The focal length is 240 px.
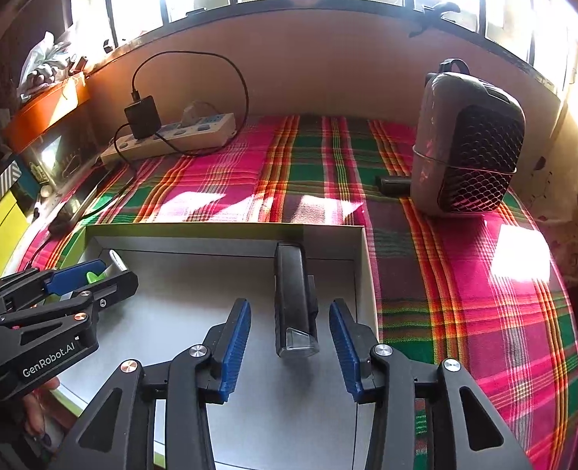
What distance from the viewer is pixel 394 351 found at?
0.239 feet

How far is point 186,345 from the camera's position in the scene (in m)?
0.129

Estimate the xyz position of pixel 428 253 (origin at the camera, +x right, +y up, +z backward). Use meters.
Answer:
(0.113, -0.014, -0.169)

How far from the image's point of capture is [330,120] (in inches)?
13.98

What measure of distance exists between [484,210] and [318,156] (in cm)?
19.5

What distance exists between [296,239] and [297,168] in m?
0.128

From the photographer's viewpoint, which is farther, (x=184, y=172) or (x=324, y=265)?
(x=184, y=172)

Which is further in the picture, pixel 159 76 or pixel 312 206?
pixel 159 76

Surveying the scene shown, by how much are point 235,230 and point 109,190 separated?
26.3 cm

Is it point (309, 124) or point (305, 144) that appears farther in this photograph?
point (309, 124)

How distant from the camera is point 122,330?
0.133 m

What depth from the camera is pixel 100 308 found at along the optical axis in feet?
0.339

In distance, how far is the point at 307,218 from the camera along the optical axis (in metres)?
0.199

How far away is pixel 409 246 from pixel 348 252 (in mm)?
60

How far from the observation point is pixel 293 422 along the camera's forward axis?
3.86 inches

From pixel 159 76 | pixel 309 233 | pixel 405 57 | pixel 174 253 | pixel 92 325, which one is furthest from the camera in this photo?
pixel 159 76

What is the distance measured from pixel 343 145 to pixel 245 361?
0.895 feet

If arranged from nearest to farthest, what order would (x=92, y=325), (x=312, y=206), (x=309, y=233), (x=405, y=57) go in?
(x=92, y=325) → (x=309, y=233) → (x=312, y=206) → (x=405, y=57)

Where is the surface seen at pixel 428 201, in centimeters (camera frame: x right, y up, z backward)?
(11.9, 3.0, -17.7)

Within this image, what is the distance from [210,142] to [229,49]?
183 millimetres

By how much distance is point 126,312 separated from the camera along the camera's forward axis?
144 millimetres

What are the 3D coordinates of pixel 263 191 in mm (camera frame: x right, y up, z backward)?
(-25, 42, -227)

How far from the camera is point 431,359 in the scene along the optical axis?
0.373 feet
